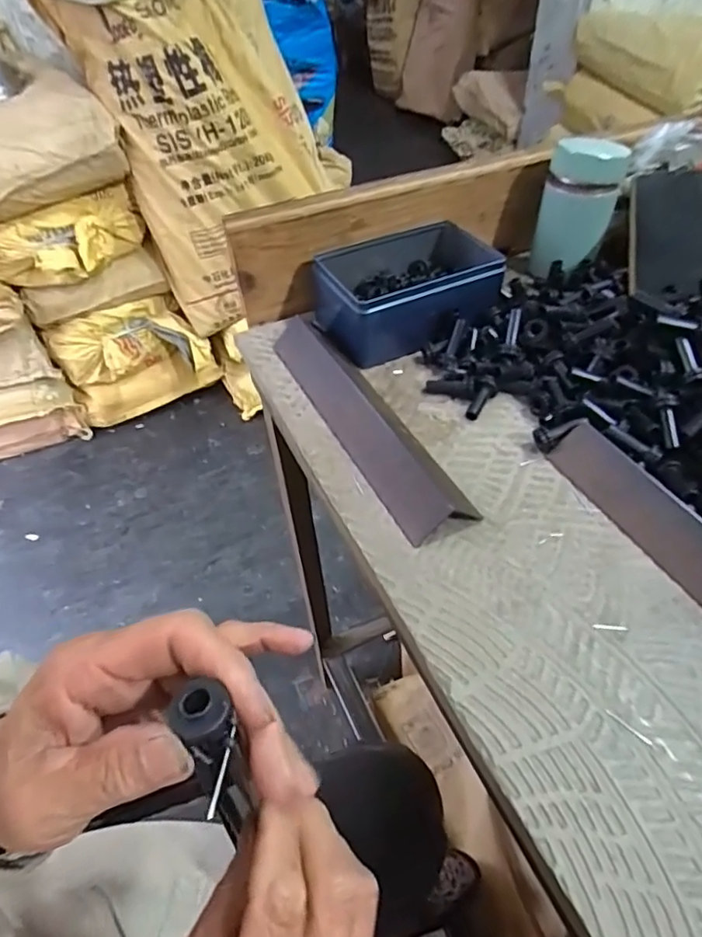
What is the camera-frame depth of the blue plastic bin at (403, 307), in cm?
49.4
